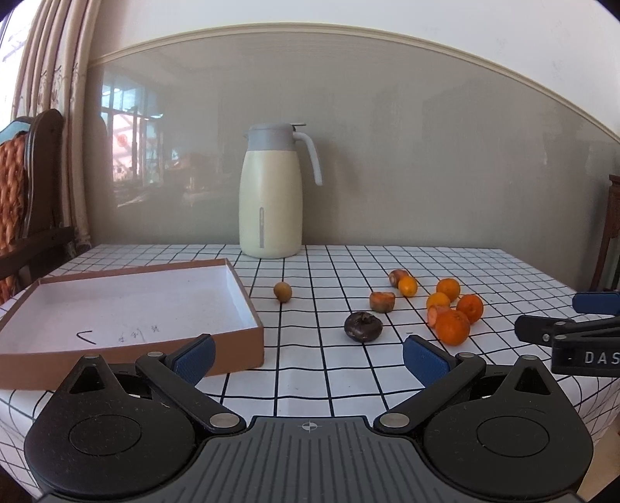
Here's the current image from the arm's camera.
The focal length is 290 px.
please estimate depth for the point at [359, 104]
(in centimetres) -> ~62.1 centimetres
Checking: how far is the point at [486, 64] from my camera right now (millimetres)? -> ~572 millimetres
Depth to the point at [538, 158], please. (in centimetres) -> ~66.8 centimetres
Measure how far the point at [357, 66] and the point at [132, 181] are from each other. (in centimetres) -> ~65.6 centimetres
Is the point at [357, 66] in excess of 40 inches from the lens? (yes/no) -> no
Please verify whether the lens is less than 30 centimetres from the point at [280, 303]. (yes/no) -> no
